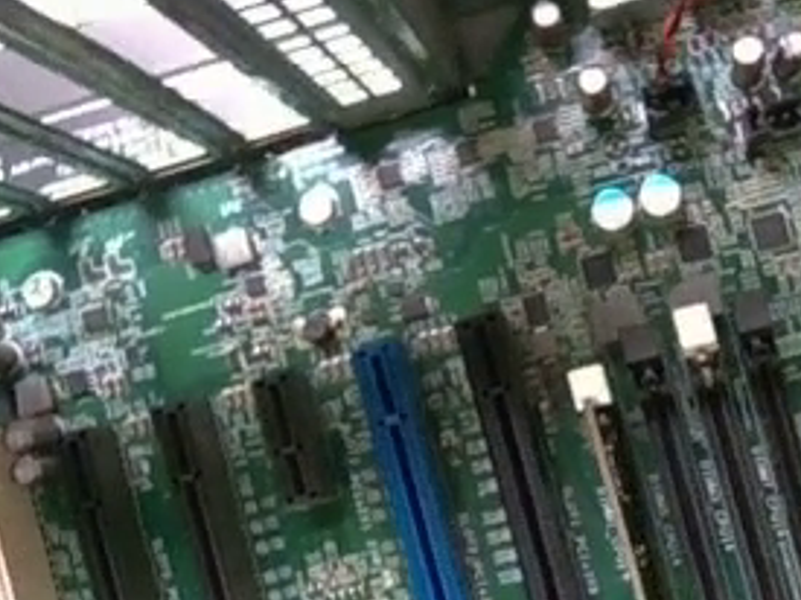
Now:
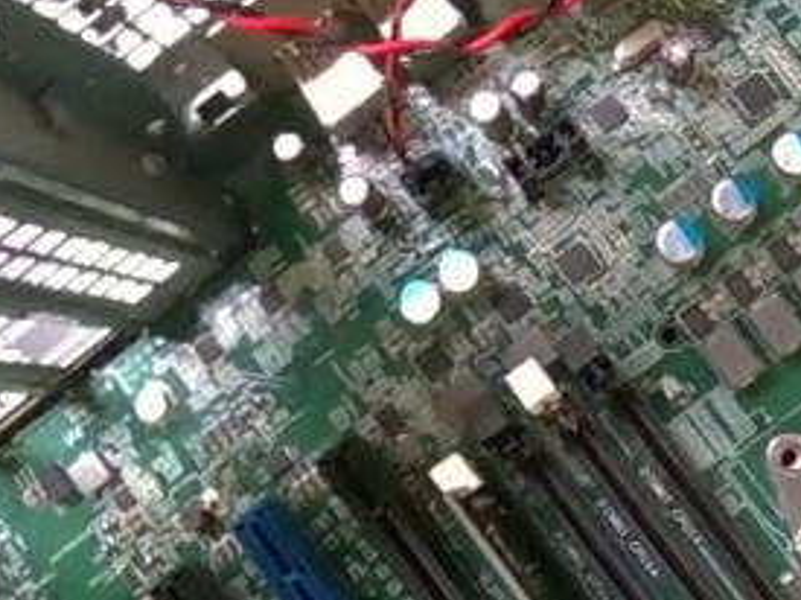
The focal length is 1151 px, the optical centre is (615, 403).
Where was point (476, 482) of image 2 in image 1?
[606, 398]
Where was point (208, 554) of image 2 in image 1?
[314, 368]
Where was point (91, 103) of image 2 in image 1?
out of view
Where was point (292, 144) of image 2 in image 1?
[551, 13]
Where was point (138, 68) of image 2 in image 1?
out of view
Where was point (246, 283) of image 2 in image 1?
[449, 128]
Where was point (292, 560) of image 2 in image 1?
[399, 404]
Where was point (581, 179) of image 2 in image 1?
out of view
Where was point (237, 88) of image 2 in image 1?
out of view
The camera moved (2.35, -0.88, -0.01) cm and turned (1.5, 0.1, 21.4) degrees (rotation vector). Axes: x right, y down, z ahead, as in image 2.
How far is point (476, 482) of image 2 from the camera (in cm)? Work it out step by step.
Match in image 1: (606, 398)
Lens distortion: small
Without the rotation = (606, 398) rotated by (-1.5, -0.1, -21.4) degrees = (608, 431)
Disparity in x = 608 - 476 = 132 px
Pixels from centre = 608 - 615 = -7 px
Depth = (focal length * move right - pixels from centre * move ahead) / disparity = (1151 * 2.35 - (-7) * (-0.01)) / 132 = (2704.85 - 0.07) / 132 = 2704.78 / 132 = 20.5 cm
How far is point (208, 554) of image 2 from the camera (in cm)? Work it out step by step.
Match in image 1: (314, 368)
Lens distortion: small
Without the rotation = (314, 368) rotated by (-1.5, -0.1, -21.4) degrees = (325, 510)
Disparity in x = 325 - 208 = 117 px
Pixels from centre = 325 - 615 = -290 px
Depth = (focal length * move right - pixels from centre * move ahead) / disparity = (1151 * 2.35 - (-290) * (-0.01)) / 117 = (2704.85 - 2.9) / 117 = 2701.95 / 117 = 23.1 cm
